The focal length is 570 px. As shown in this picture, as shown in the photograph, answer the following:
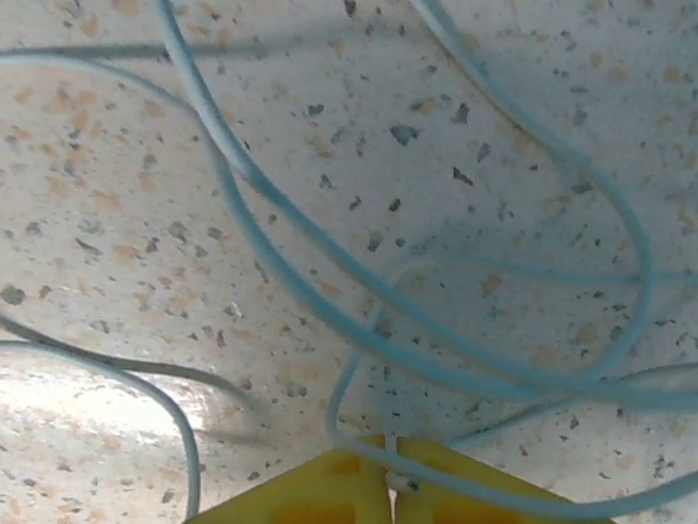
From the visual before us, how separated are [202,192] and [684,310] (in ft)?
0.285

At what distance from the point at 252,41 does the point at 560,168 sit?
0.054 m

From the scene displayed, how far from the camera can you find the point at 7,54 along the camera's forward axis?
9.0 cm

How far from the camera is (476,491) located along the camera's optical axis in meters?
0.070

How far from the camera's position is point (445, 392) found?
10.2 centimetres

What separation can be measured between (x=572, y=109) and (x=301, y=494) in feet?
0.235

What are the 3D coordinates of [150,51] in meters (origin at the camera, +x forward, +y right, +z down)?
(0.090, -0.031, -0.033)

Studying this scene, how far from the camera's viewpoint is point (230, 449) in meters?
0.105

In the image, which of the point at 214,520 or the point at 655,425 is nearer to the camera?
the point at 214,520

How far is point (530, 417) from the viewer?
0.339ft

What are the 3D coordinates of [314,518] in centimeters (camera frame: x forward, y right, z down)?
(7.2, -0.4, 3.3)

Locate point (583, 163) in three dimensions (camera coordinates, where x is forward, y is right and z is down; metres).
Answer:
(0.093, 0.040, -0.017)

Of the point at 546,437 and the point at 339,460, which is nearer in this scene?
the point at 339,460

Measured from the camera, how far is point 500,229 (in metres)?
0.096

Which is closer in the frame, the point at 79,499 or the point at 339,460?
the point at 339,460

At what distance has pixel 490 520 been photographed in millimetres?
71

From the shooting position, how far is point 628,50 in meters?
0.089

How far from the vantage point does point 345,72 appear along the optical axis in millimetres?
90

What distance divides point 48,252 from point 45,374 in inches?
0.86

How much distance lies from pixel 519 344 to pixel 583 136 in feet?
0.123

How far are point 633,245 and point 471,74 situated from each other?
0.134ft
